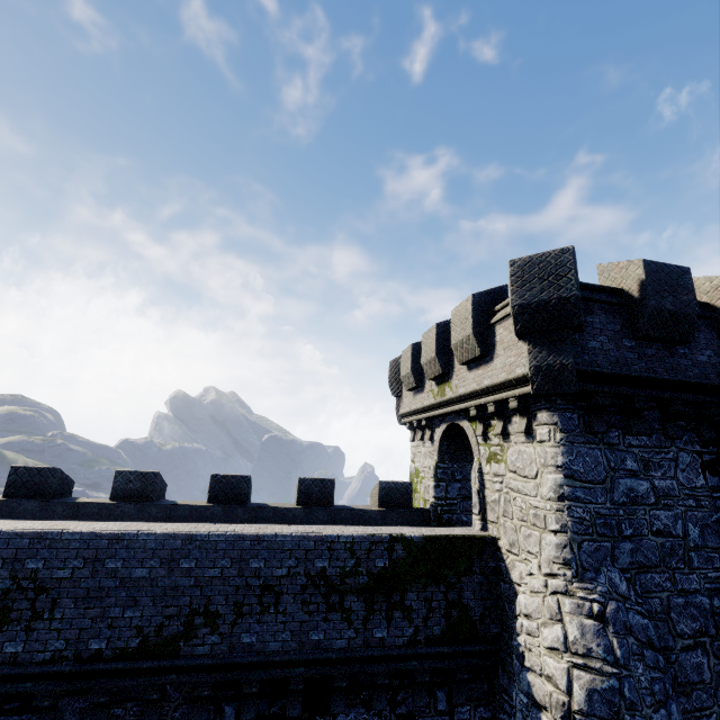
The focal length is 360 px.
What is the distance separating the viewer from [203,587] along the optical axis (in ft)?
26.3

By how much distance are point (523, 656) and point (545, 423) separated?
4.91 m

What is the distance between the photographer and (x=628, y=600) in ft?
23.2

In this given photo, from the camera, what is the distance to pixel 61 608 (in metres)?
7.44

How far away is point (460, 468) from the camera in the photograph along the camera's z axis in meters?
13.8

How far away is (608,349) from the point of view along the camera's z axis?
316 inches

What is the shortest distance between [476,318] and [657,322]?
157 inches

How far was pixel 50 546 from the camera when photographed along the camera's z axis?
765cm

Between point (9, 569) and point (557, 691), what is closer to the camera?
point (557, 691)

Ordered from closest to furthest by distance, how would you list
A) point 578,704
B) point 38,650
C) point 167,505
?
point 578,704
point 38,650
point 167,505

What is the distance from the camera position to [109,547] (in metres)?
7.86

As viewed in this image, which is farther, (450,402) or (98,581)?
(450,402)

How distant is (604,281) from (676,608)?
24.0 ft

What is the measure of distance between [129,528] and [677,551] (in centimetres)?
1208

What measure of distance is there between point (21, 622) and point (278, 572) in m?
5.06

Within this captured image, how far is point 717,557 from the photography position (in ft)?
25.8

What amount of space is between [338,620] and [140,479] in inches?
314

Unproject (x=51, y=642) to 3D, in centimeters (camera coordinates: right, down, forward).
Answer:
(-624, 572, 728)

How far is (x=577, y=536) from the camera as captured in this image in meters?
7.39

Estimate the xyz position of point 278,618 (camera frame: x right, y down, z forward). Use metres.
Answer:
(-1.85, 5.86, 8.17)

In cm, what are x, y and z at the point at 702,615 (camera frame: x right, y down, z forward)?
(711, 531, 747)

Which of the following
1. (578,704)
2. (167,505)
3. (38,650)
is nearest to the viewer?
(578,704)

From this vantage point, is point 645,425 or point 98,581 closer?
point 98,581
